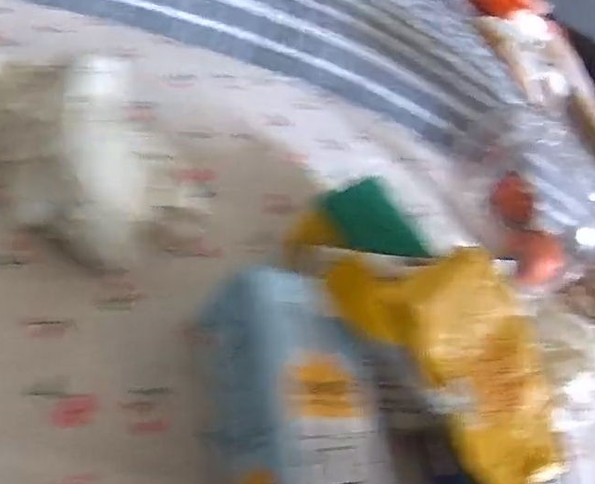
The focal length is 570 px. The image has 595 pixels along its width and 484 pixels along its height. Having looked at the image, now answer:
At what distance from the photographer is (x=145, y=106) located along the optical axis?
0.914 ft

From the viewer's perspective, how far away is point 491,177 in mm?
380

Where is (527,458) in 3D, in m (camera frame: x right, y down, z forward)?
(0.111, 0.088, 0.231)

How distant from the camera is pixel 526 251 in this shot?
15.77 inches

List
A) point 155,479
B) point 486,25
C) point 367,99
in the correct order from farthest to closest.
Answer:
point 486,25, point 367,99, point 155,479

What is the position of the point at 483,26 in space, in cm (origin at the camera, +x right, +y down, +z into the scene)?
(21.7, -23.8, 57.3)

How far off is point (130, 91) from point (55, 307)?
0.140 metres

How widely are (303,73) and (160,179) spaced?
21.0cm

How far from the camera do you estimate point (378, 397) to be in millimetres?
214

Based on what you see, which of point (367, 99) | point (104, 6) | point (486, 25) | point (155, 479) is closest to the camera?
point (155, 479)

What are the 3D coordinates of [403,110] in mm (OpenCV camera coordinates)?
(88, -104, 437)

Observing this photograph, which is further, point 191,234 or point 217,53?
point 217,53

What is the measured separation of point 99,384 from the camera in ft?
0.581

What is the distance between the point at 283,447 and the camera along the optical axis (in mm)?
167

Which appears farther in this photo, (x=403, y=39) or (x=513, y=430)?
(x=403, y=39)

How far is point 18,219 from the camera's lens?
191mm

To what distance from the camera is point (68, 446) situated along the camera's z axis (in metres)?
0.158

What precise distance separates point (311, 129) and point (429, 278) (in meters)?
0.167

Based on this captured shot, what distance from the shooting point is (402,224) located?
0.956 ft

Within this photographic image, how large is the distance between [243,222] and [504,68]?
15.65 inches

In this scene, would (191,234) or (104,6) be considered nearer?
(191,234)

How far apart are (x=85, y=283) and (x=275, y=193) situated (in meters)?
0.125
